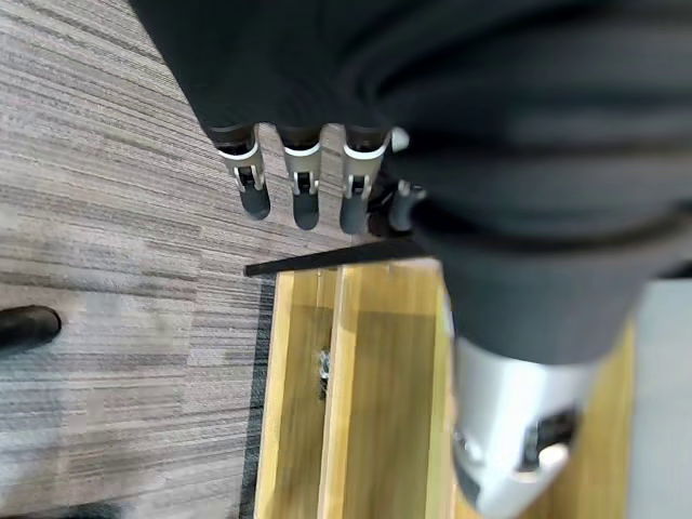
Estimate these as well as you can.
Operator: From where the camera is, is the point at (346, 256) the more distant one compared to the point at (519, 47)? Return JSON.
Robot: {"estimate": true}
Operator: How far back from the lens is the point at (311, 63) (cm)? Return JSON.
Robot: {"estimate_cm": 6.1}
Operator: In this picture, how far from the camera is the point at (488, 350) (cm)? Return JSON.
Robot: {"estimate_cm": 6.3}
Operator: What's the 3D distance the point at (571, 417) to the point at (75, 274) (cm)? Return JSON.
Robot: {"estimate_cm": 64.6}
